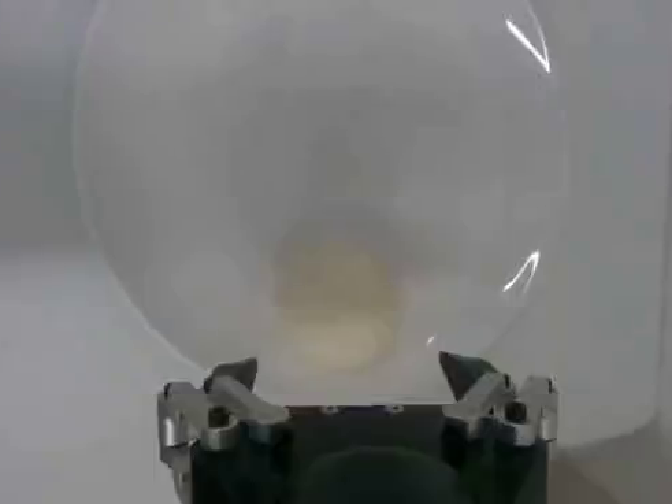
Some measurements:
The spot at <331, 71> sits 0.279 m from the camera.
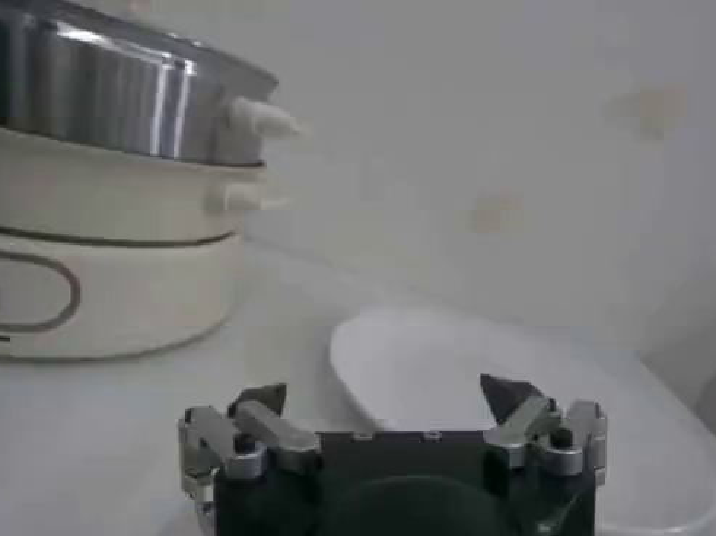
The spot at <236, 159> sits 0.361 m from the camera.
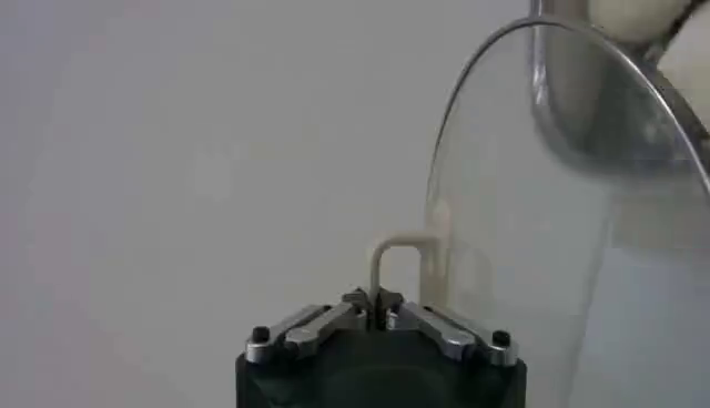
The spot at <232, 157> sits 0.508 m from the camera.
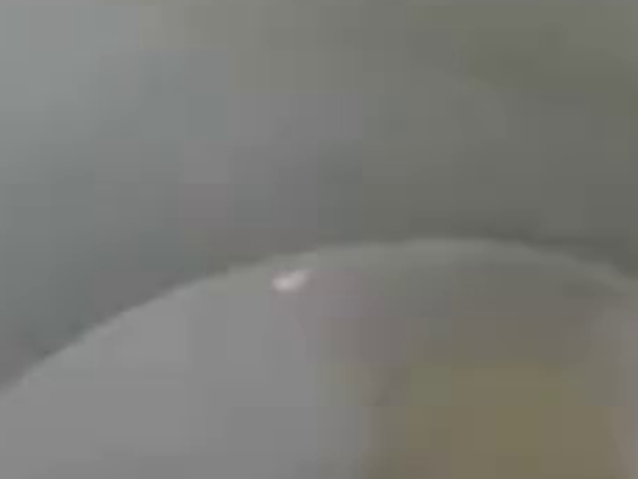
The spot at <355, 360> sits 0.217 m from the camera.
